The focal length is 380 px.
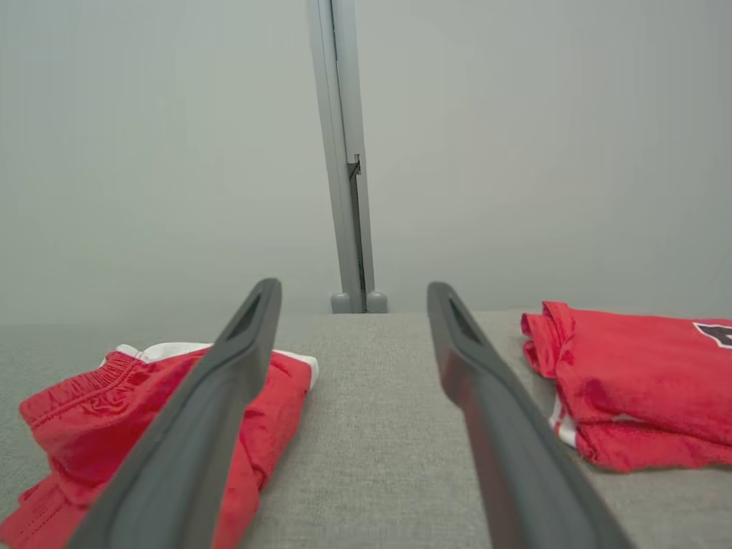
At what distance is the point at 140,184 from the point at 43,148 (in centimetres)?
19.5

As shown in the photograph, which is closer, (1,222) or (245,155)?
(245,155)

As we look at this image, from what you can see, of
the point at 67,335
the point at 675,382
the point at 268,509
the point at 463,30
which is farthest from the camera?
the point at 463,30

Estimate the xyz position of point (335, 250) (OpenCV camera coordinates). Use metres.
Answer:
(-0.055, -0.044, 0.671)

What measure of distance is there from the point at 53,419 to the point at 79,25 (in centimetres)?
66.2

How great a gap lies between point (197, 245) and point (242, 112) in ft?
0.864

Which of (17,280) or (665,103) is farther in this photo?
(17,280)

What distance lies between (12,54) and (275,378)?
769 mm

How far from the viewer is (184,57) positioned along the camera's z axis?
0.557 metres

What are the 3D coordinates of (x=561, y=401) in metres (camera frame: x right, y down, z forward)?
(0.136, 0.089, 0.260)

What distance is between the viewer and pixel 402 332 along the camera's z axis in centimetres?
37.3

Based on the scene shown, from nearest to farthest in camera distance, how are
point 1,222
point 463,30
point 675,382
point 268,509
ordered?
point 268,509 < point 675,382 < point 463,30 < point 1,222

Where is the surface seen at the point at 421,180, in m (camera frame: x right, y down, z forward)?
(0.089, -0.153, 0.601)

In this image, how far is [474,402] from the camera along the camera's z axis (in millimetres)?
74

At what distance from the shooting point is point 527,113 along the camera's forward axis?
542 mm

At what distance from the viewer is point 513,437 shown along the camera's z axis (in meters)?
0.064

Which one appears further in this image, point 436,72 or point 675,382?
point 436,72

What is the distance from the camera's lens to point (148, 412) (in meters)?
0.207

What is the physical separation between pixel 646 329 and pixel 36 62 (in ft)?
3.026

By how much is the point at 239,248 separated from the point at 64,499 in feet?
1.744

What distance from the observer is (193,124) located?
1.969 ft

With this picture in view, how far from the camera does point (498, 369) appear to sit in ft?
0.250

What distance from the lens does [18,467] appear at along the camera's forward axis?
24.4 centimetres
